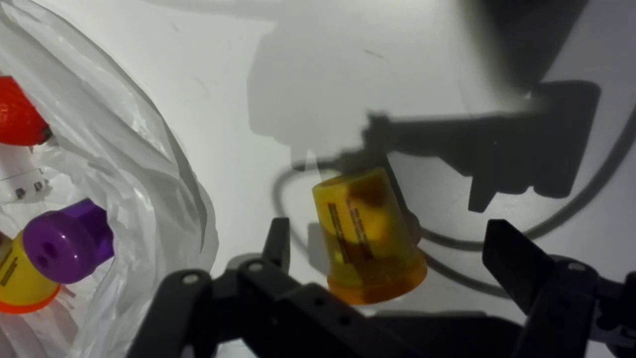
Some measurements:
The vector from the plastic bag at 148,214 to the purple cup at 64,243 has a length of 5.9 centimeters.
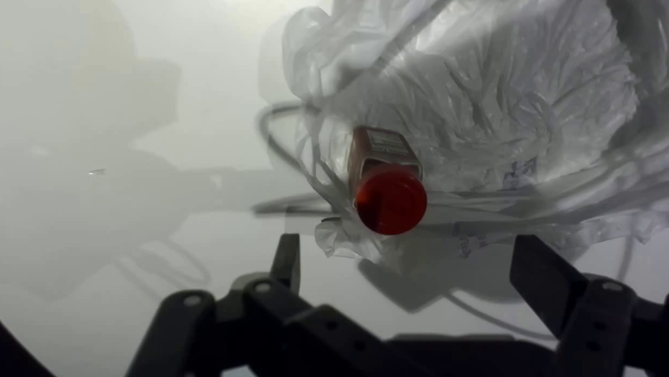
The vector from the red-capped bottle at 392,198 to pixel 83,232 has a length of 31.1 centimeters.
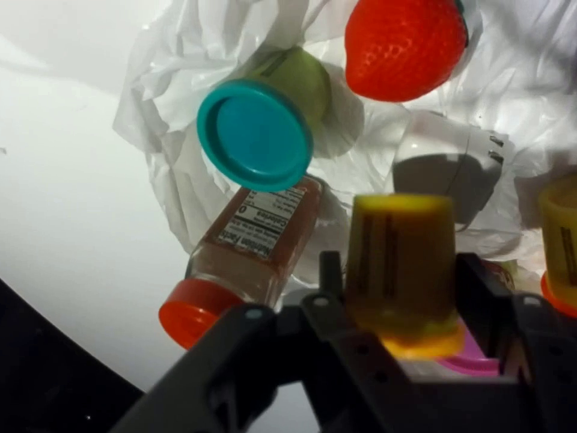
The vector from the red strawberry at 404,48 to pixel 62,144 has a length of 27.2 centimeters.
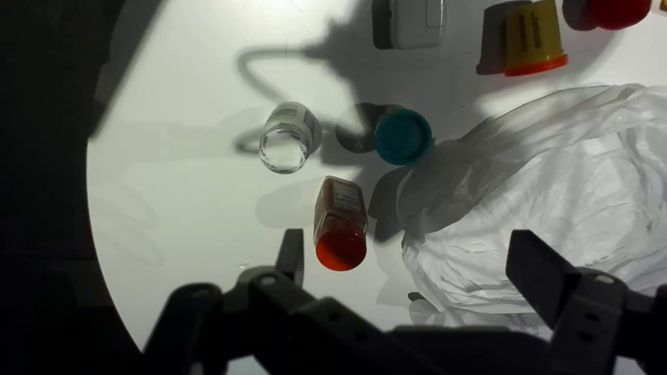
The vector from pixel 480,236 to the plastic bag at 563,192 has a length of 10.0 centimeters.
